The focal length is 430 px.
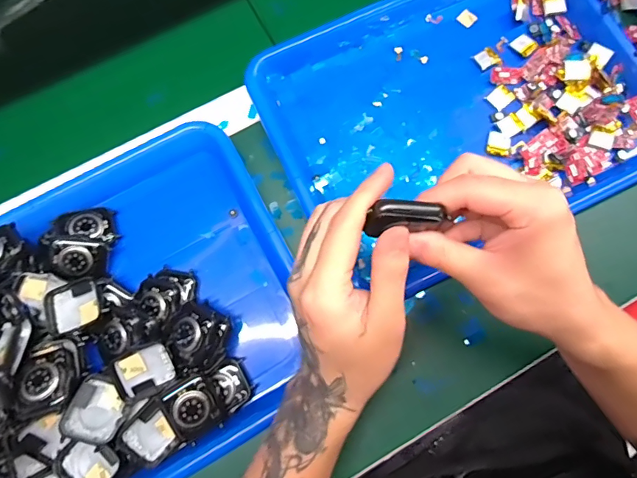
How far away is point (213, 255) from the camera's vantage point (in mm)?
381

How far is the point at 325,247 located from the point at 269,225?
13.3cm

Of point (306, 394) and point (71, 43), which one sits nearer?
point (306, 394)

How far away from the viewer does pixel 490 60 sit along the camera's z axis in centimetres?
38.1

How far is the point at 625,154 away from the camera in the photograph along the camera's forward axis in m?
0.36

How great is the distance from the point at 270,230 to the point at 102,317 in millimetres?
141

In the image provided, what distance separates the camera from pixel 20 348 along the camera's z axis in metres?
0.34

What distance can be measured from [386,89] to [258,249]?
0.618 feet

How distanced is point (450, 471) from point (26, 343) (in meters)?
0.38

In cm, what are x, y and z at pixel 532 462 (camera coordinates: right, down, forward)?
(20.0, 20.5, 40.9)

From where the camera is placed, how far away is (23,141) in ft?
3.10

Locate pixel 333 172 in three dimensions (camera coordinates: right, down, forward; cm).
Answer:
(1.4, -6.0, 37.7)

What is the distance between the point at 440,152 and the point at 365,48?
0.415ft

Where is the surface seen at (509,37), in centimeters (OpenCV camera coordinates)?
(18.7, -19.7, 39.3)

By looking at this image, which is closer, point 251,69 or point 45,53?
point 251,69

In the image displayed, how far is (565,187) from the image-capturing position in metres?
0.36

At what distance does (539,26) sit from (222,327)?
1.296 feet

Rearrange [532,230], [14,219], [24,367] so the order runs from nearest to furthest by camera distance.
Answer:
[532,230], [24,367], [14,219]

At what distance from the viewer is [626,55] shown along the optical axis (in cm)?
36.0

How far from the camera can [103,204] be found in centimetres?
38.9

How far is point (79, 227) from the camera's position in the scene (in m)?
0.37

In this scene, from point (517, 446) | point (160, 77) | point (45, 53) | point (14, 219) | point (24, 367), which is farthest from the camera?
point (160, 77)
